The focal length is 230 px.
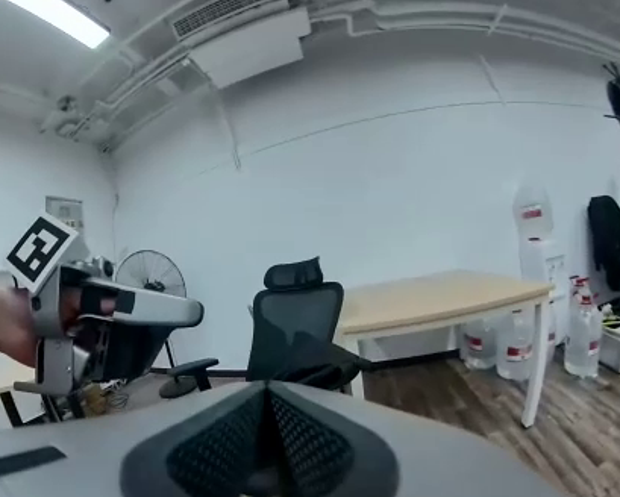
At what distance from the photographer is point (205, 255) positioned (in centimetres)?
206.2

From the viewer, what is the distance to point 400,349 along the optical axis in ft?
5.844

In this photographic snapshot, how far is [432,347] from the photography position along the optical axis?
1746mm

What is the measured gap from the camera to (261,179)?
1997 millimetres

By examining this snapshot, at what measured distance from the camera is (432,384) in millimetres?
1459

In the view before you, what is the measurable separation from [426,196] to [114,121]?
336.6 cm

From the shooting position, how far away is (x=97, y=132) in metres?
1.860

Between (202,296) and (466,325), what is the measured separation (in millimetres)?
2333

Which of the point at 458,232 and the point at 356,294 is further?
the point at 458,232

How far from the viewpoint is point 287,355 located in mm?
998

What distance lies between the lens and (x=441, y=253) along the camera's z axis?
1782 mm

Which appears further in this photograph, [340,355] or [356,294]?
[356,294]

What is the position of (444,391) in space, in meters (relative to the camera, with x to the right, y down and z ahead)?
(0.968, 0.952, 1.335)

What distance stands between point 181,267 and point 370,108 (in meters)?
2.346

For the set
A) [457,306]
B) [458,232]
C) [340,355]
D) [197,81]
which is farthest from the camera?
[197,81]

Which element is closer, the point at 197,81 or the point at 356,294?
the point at 356,294

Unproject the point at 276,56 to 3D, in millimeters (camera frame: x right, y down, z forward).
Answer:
(-227, -1688, 1702)

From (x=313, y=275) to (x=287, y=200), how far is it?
1.005 metres

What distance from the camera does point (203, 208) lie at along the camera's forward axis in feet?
6.797

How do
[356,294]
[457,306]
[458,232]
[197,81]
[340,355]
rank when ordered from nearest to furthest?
[340,355] → [457,306] → [356,294] → [458,232] → [197,81]

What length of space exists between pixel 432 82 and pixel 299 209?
1.735 meters

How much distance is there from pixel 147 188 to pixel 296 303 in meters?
2.261

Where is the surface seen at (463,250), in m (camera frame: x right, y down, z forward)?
(1.255, 0.000, 1.760)
